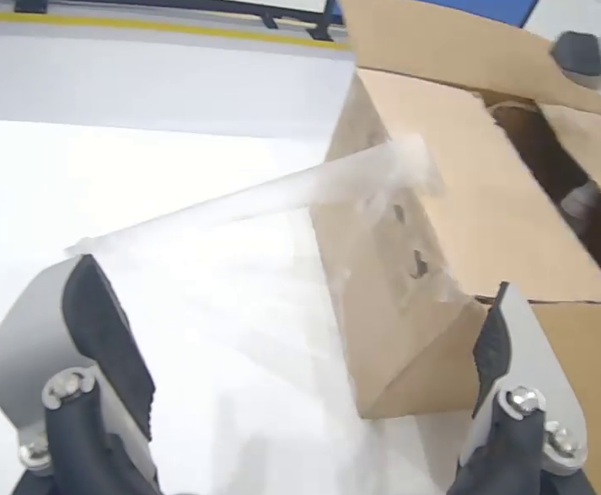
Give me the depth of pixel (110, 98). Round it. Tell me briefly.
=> 155 centimeters, roughly.
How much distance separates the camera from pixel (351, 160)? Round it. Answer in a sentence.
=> The camera is 26 centimeters from pixel (351, 160).
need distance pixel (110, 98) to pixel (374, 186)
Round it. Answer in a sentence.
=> I'd say 160 centimeters.
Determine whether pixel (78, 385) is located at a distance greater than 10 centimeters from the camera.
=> No.
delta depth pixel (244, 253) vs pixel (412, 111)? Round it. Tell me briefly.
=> Roughly 8 centimeters farther from the camera.
